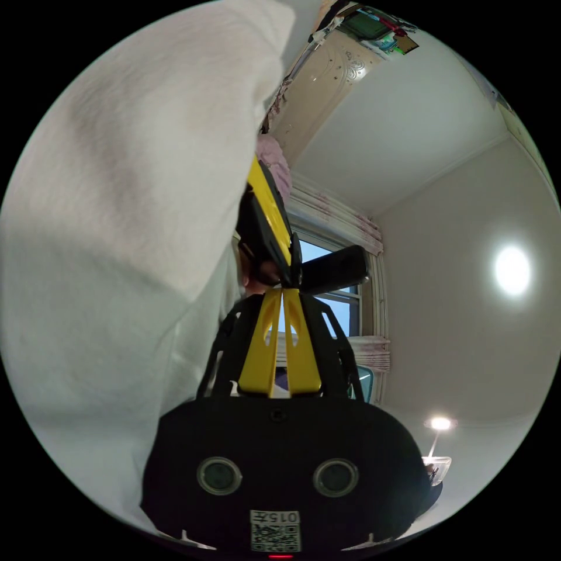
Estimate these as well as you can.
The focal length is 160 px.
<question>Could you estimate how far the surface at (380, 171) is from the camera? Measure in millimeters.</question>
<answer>The camera is 2383 mm from the surface at (380, 171).</answer>
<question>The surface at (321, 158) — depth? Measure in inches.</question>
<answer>It's 97.1 in away.</answer>
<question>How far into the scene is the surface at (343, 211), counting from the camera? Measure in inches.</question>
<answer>Roughly 118.7 in from the viewpoint.</answer>
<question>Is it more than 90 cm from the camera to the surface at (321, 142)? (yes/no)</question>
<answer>yes</answer>
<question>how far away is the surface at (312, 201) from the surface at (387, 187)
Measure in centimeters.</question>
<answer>Straight line: 176.3 cm.</answer>
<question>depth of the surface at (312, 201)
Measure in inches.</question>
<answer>It's 106.7 in away.</answer>
